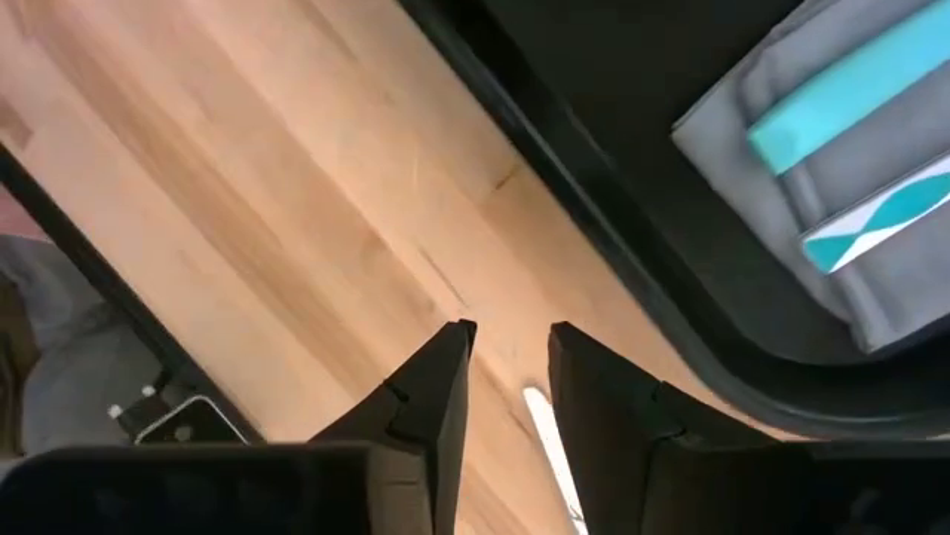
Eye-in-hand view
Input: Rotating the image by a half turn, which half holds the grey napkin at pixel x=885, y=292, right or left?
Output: left
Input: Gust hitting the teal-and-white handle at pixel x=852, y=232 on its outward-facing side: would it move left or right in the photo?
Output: left
